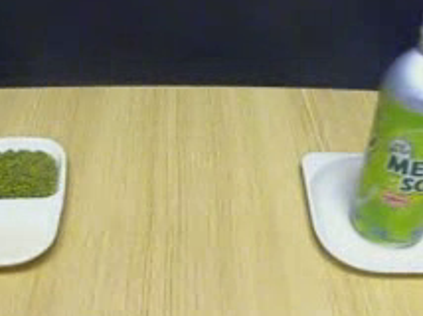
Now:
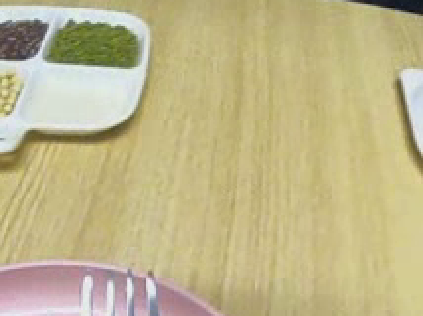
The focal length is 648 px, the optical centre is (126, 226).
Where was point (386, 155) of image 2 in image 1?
[289, 243]
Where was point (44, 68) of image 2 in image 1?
out of view
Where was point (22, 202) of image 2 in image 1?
out of view
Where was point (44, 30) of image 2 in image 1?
out of view
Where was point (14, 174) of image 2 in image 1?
out of view
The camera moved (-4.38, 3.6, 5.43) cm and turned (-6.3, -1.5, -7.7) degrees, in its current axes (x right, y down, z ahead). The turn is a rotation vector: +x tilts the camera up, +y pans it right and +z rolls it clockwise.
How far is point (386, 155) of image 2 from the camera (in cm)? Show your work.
Match in image 1: (289, 243)
Lens distortion: too large to triangulate
Estimated depth ≈ 41.4 cm
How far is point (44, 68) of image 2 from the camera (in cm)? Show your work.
Match in image 1: out of view, so can't triangulate
Estimated depth ≈ 44.5 cm
